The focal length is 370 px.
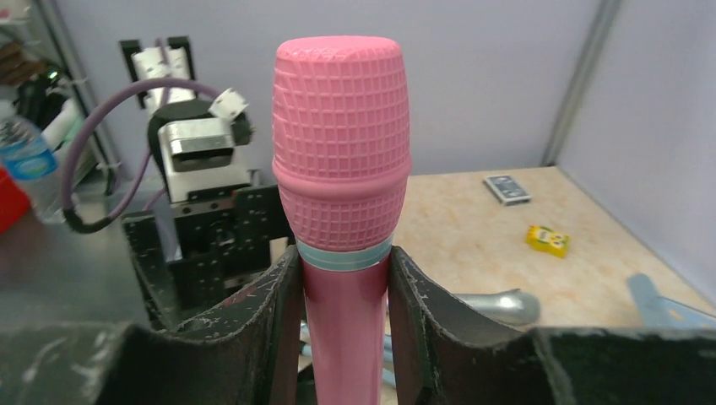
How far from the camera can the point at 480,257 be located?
63.4 centimetres

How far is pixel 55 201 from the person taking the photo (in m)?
0.635

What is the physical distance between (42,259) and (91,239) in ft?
0.236

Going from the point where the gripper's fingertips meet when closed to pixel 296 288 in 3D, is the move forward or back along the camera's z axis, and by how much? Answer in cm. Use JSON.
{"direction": "back", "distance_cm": 4.2}

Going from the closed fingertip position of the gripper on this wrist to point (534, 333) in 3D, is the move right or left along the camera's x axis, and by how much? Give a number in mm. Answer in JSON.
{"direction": "right", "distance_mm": 22}

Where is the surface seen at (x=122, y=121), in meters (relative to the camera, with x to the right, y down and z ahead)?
(-0.463, -0.165, 0.711)

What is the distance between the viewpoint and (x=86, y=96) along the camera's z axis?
661mm

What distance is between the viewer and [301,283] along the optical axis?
0.115m

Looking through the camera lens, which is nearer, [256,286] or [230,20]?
[256,286]

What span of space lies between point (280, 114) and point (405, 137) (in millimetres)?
35

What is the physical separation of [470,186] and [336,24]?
43.3 cm

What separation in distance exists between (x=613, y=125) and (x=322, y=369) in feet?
2.747

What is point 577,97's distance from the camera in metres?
0.824

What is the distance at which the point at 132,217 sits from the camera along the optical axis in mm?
241

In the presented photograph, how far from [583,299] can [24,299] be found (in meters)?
0.844

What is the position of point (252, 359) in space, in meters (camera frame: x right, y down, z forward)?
(-0.018, 0.026, 0.062)

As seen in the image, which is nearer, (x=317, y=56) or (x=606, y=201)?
(x=317, y=56)

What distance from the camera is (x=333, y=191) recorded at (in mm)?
99

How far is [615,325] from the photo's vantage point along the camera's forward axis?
52.9 centimetres

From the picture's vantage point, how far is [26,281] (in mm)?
557

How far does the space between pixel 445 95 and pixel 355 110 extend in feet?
2.485

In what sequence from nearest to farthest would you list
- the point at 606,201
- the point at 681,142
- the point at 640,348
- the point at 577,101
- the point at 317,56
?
the point at 640,348, the point at 317,56, the point at 681,142, the point at 606,201, the point at 577,101

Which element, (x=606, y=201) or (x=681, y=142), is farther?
(x=606, y=201)

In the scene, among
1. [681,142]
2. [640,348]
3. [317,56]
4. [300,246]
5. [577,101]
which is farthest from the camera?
[577,101]

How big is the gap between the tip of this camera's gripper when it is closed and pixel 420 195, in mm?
644

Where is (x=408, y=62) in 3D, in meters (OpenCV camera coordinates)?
(0.101, -0.287, 0.735)

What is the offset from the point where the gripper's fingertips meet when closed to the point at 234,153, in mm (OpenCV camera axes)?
(-86, -58, 116)
